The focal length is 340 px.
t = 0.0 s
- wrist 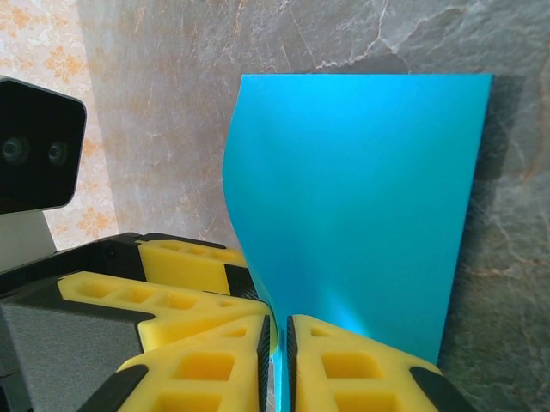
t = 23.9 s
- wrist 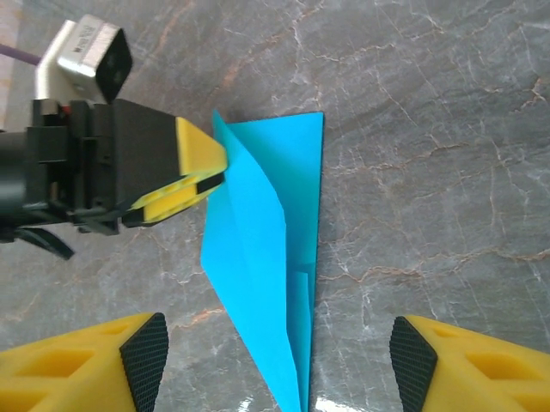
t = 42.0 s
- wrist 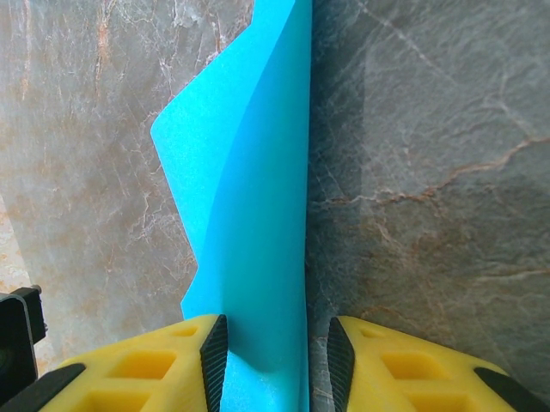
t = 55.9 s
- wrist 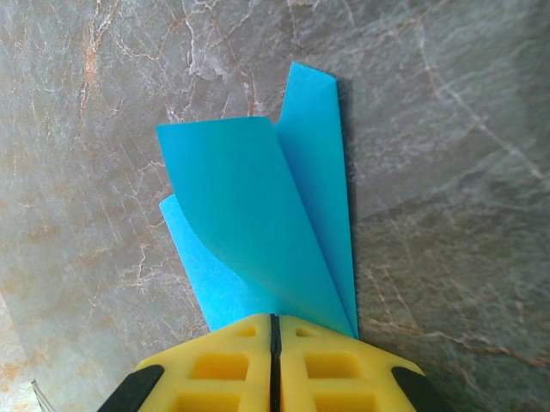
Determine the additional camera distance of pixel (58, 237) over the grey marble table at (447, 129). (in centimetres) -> by 16 centimeters
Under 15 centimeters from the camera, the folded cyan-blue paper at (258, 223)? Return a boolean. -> True
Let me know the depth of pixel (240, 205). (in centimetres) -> Looks like 7 centimeters.
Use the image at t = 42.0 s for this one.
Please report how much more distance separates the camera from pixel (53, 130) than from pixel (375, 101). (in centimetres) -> Something like 17 centimeters.
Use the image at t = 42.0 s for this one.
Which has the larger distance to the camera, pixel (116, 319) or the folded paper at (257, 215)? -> It's pixel (116, 319).
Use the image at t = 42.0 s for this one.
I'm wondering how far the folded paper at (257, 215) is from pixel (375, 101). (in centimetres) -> Straight line: 4 centimeters.
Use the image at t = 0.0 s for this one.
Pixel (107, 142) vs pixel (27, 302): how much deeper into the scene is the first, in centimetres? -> 42 centimeters farther.
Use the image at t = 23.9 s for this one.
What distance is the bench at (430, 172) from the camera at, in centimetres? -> Depth: 16 centimeters.
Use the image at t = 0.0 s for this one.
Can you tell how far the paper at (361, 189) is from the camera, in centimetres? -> Close to 8 centimeters.
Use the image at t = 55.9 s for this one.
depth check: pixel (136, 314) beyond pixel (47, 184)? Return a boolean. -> False
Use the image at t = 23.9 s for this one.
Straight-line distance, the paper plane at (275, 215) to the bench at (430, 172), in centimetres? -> Just about 8 centimeters.
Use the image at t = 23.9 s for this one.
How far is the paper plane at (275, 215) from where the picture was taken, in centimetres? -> Close to 19 centimeters.
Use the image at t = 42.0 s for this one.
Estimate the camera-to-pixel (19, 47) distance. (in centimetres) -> Approximately 25 centimeters.
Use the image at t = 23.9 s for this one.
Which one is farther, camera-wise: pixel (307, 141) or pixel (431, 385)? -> Pixel (307, 141).
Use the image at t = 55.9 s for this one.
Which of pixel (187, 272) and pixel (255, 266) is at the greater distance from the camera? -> Pixel (187, 272), it's more distant.
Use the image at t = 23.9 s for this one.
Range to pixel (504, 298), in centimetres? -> That's 14 centimeters.
